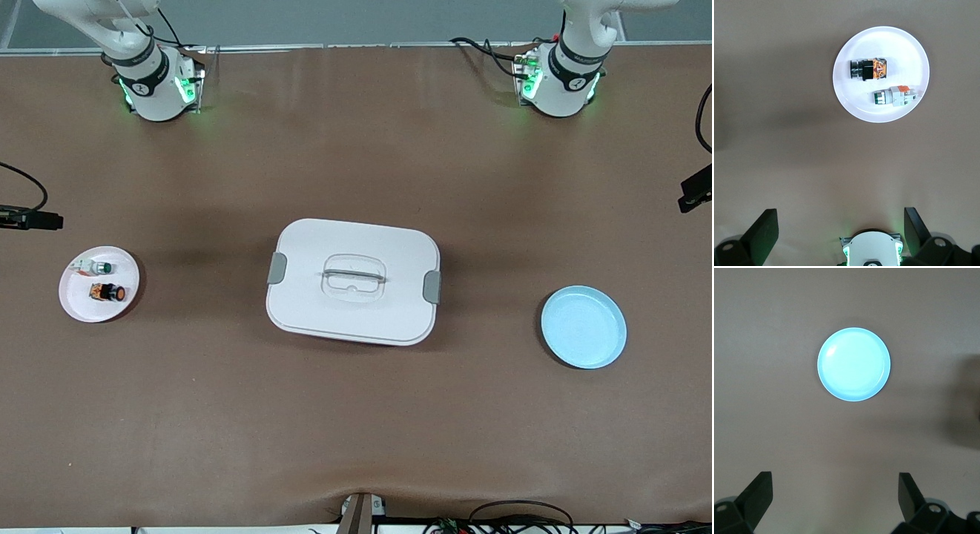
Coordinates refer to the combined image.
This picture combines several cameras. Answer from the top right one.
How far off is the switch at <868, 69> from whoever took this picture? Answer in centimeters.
roughly 39.0cm
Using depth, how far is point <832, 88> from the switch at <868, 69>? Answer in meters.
roughly 0.089m
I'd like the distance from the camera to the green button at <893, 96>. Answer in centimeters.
roughly 40.6cm
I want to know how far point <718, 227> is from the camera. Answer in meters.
roughly 0.659m
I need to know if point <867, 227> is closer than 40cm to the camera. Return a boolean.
false
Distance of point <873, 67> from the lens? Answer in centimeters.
roughly 38.9cm
